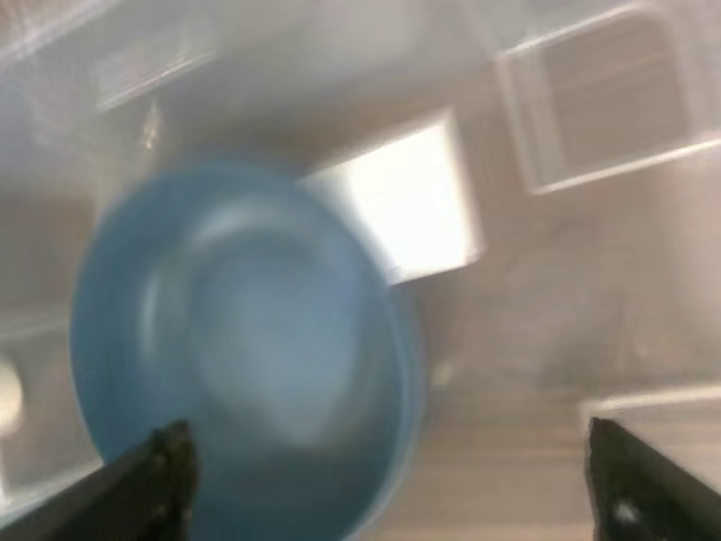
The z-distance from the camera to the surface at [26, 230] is 36.8 cm.
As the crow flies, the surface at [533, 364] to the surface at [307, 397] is 12.6 cm.
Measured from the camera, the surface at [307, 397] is 28.0 cm away.
